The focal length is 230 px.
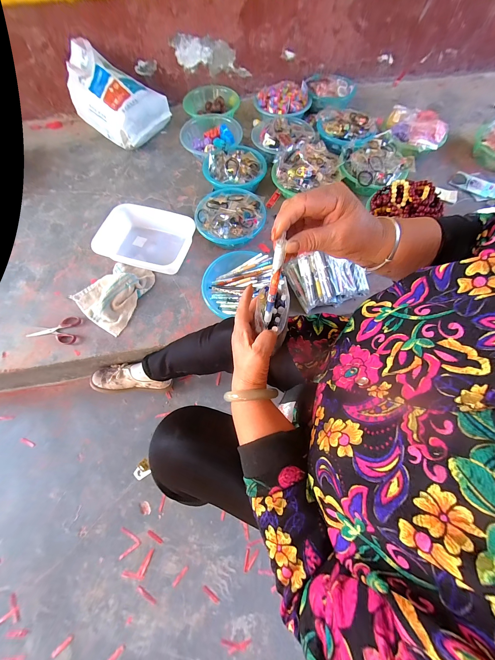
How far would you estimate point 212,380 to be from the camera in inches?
31.87

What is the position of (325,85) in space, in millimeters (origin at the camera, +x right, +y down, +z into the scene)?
(346, -1075, 1013)

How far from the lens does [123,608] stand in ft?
1.931

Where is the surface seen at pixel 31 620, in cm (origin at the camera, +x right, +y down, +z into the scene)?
(-54.3, 73.0, 57.9)

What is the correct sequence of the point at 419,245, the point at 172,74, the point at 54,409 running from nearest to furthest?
the point at 419,245, the point at 54,409, the point at 172,74

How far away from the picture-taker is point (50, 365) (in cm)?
65.7

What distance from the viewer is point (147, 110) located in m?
0.955

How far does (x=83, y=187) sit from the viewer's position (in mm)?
923

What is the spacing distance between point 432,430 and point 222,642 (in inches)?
32.93

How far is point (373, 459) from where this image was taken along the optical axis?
0.186 metres

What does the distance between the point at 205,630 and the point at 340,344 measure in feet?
2.686

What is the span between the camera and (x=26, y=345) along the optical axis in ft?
2.198

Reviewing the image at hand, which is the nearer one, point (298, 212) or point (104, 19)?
point (298, 212)

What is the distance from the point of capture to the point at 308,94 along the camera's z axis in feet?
3.301

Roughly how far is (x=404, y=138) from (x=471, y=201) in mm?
348

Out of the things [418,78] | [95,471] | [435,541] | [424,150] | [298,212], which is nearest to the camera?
[435,541]

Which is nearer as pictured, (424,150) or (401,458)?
(401,458)

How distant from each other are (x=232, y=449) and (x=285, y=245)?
0.291 metres

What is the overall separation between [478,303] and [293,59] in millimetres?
1541

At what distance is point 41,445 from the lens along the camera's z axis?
0.734 m

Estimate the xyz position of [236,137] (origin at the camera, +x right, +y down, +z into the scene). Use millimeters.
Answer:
(-46, -796, 953)

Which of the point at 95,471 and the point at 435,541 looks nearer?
the point at 435,541

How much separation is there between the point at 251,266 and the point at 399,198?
49.9 centimetres
